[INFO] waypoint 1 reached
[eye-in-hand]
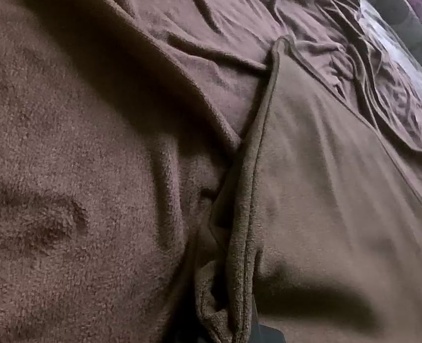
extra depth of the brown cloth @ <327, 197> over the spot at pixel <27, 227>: 4.2 in
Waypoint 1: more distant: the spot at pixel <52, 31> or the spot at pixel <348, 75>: the spot at pixel <348, 75>
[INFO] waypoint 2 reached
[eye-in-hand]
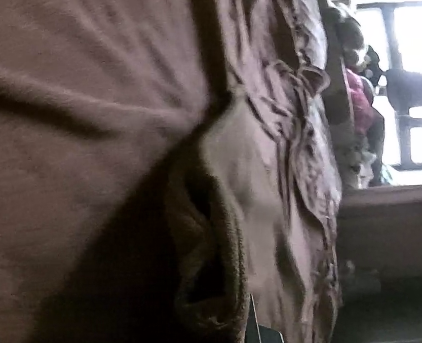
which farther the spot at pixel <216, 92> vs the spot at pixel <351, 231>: the spot at pixel <351, 231>
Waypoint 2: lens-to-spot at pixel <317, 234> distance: 31.3 in
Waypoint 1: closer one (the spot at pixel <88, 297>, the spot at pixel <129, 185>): the spot at pixel <88, 297>
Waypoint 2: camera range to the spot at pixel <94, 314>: 4.9 in
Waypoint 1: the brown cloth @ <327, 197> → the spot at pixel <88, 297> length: 6.8 in
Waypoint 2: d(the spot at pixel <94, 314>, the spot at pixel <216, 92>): 9.5 in
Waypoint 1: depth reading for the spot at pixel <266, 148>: 7.1 in
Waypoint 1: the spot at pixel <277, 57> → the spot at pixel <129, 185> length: 8.0 in
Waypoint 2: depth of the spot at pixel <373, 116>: 68.0 in
